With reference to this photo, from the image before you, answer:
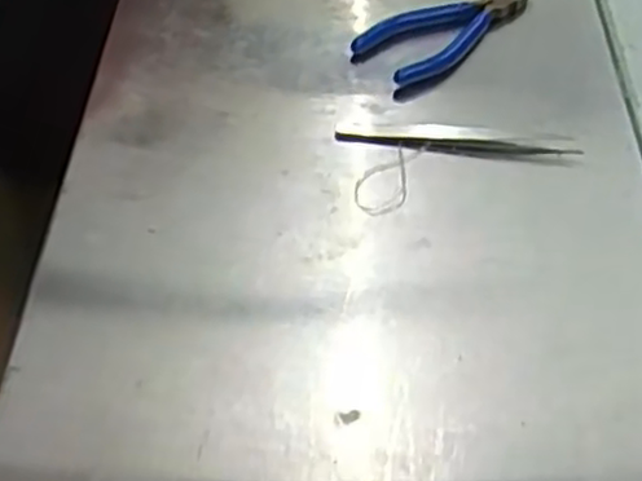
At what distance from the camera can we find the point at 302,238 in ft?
1.368

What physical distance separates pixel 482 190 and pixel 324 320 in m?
0.114

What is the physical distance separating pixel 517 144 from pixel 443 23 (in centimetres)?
10.6

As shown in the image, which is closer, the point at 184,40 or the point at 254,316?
the point at 254,316

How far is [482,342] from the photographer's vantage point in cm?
38.5

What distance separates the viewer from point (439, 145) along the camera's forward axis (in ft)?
1.500

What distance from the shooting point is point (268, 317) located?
39.2 centimetres

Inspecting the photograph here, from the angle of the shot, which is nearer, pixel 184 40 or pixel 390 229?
pixel 390 229

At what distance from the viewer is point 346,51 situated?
1.679 ft

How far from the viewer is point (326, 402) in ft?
1.196

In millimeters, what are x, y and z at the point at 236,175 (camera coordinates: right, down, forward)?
(-43, -33, 448)

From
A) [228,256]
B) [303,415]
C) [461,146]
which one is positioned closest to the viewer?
[303,415]

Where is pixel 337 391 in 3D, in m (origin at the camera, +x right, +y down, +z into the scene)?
(0.007, 0.063, 0.367)

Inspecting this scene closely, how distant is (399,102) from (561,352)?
0.580 ft

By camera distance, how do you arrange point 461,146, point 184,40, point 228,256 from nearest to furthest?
1. point 228,256
2. point 461,146
3. point 184,40

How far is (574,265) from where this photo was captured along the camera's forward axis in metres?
0.409

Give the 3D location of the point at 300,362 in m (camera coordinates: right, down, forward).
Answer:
(-0.009, 0.052, 0.377)

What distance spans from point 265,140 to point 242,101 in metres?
0.036

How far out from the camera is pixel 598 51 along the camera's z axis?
0.495 metres

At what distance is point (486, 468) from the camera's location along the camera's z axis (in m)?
0.352

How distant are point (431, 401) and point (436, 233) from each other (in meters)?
0.091

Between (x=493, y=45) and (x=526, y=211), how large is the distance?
136 millimetres

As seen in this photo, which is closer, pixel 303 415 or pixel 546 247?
pixel 303 415
